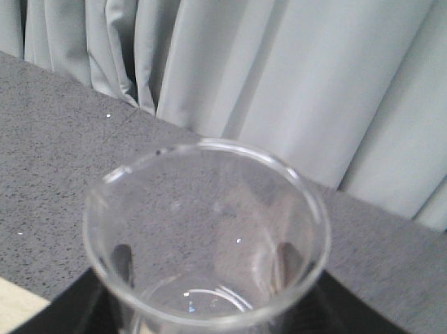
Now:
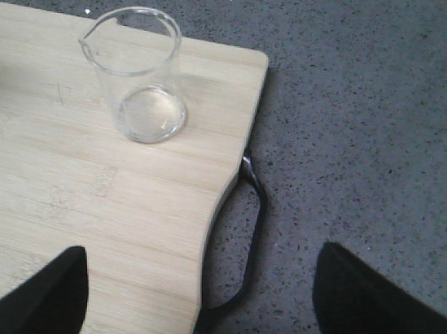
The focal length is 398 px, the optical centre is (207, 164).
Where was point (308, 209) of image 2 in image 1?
out of view
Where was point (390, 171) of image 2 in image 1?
out of view
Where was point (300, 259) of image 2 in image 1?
out of view
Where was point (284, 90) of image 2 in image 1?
out of view
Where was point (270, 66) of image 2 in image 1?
out of view
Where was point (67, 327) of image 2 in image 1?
on the gripper
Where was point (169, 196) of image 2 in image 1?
out of view
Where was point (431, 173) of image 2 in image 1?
out of view
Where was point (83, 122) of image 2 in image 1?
out of view
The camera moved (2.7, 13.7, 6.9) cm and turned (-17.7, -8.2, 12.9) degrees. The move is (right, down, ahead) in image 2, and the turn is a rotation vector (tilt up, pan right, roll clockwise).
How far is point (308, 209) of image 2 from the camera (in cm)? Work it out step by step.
Match in image 1: out of view, so can't triangulate
Depth ≈ 23.3 cm
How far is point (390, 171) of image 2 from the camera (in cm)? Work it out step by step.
Match in image 1: out of view, so can't triangulate
Depth ≈ 24.7 cm
